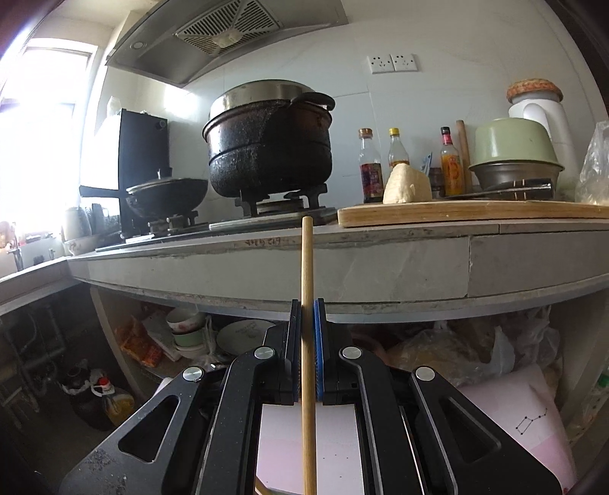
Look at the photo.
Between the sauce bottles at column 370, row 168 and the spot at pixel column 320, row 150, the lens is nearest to the spot at pixel column 320, row 150.
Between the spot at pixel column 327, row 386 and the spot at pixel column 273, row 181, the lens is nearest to the spot at pixel column 327, row 386.
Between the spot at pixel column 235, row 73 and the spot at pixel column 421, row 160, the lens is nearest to the spot at pixel column 421, row 160.
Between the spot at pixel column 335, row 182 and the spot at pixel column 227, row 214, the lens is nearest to the spot at pixel column 335, row 182.
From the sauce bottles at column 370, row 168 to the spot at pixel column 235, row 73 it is 78.1 centimeters.
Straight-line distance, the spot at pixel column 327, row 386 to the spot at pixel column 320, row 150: 41.6 centimeters.
